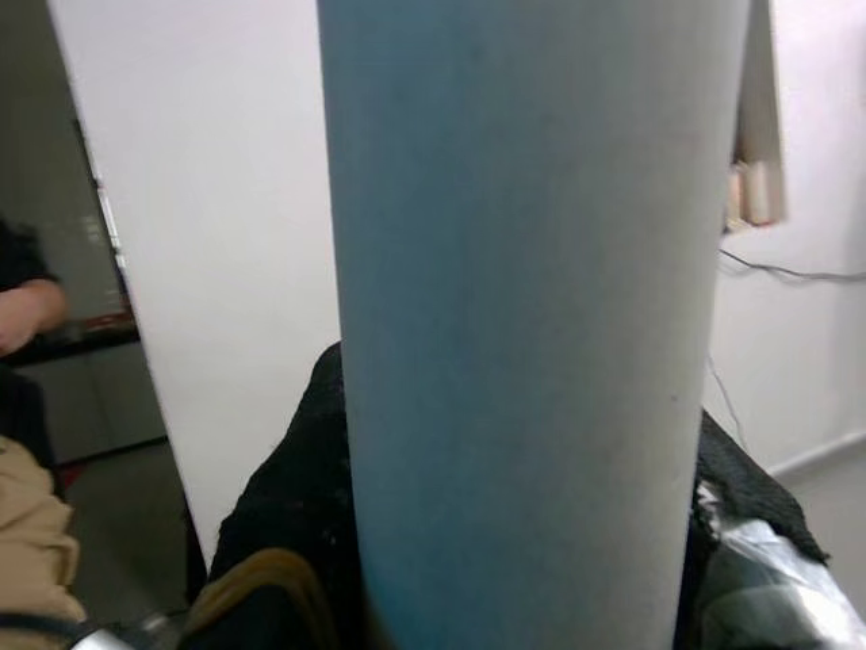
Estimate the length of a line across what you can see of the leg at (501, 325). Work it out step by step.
Physical size ≈ 4.0 cm
Endpoints: (341, 325), (709, 325)
Size in the image = 709 - 341 = 368 px
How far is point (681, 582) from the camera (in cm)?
6.2
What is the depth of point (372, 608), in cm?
6.0
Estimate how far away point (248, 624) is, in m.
0.055
